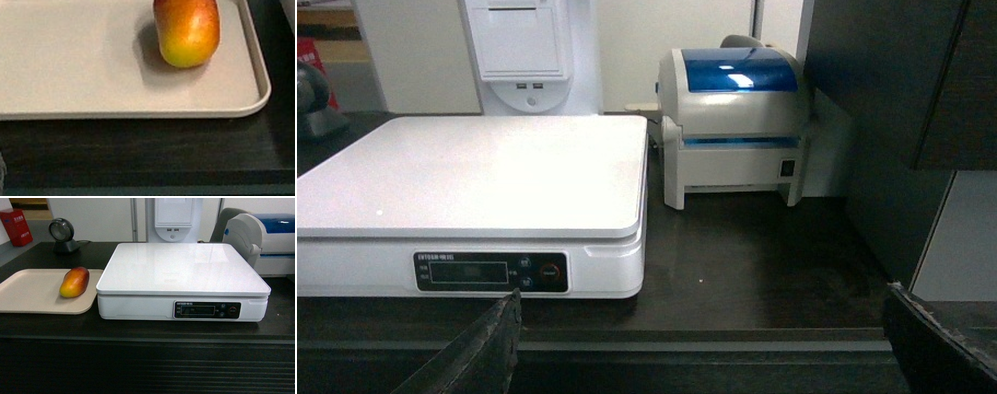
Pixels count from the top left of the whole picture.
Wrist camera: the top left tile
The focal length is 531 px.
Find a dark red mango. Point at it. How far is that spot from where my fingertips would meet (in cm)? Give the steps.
Where the fingertips would meet: at (212, 147), depth ≈ 10.0 cm
Dark red mango: at (186, 23), depth ≈ 45.7 cm
Ahead = object depth - fingertip depth = 45.7 - 10.0 = 35.7 cm
Right of the fingertips ≈ 0.8 cm
Down from the fingertips ≈ -2.7 cm
Total distance = √(ahead² + right² + down²) = √(35.7² + 0.8² + (-2.7)²) = 35.8 cm
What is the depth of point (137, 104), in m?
0.437
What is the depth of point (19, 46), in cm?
51.6
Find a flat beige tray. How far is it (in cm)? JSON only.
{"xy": [48, 57], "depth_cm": 50.1}
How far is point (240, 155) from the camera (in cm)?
38.8
